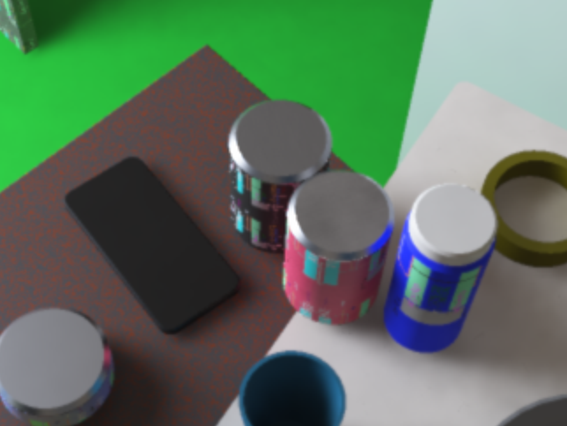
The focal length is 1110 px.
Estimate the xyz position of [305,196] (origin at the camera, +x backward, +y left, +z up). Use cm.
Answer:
(-77.2, -1.5, 1.2)

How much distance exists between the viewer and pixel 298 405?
77.8 centimetres

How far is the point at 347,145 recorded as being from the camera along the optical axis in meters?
2.066

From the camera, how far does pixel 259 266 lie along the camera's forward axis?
2.846 ft

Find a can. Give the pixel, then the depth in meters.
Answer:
(53, 367), 0.781 meters

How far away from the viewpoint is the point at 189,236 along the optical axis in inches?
34.25

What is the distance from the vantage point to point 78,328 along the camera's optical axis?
2.615 ft

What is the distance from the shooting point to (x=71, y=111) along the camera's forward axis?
2.087m

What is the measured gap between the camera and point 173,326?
829 mm

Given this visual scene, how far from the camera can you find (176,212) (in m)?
0.881

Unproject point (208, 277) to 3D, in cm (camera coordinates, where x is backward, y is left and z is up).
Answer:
(-85.2, 5.8, -5.0)
